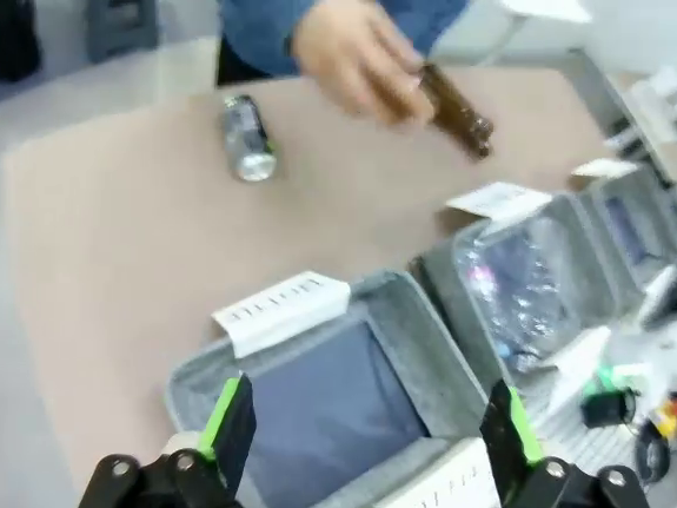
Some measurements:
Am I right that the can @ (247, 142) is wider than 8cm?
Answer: no
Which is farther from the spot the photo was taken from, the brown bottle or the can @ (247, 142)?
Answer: the brown bottle
